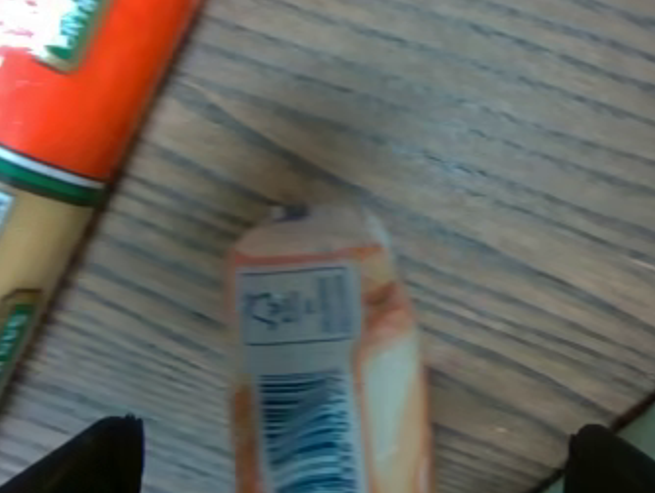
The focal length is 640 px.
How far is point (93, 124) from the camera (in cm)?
11.7
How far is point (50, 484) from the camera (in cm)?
7.0
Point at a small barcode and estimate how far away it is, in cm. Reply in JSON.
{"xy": [306, 419], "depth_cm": 9.2}
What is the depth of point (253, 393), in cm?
9.2
